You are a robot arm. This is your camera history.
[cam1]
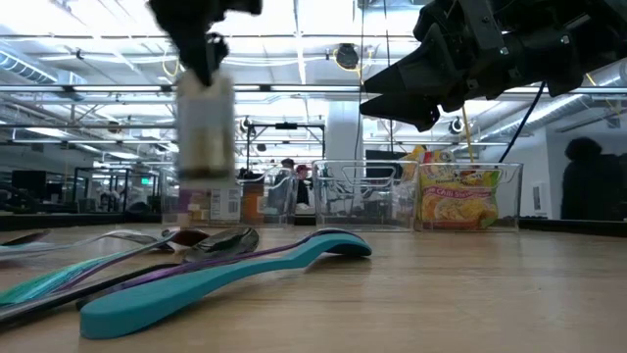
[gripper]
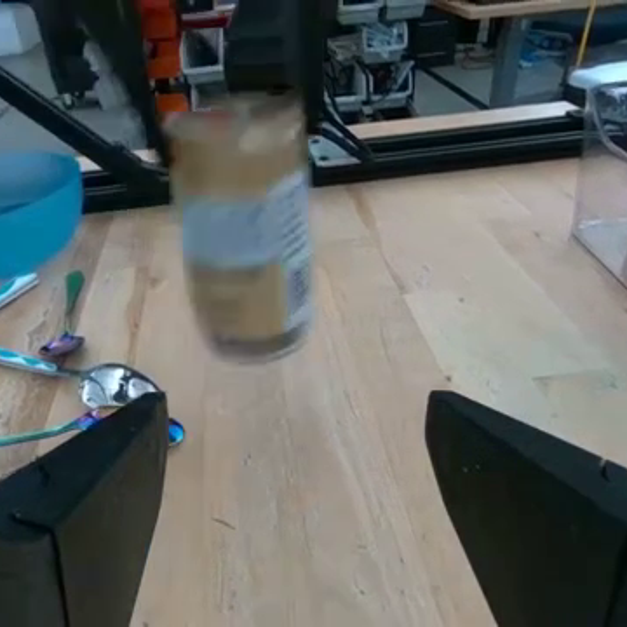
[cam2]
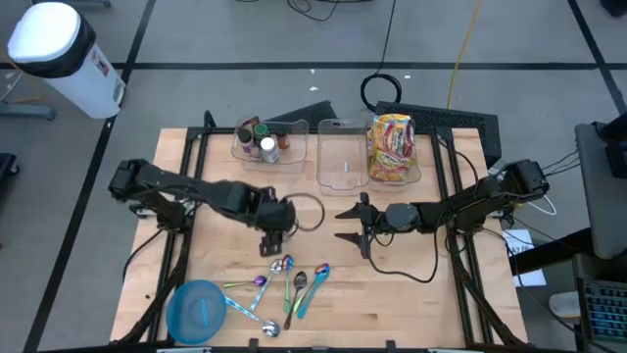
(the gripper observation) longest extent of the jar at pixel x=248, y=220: 11.7 cm.
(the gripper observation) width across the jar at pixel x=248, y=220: 5.6 cm.
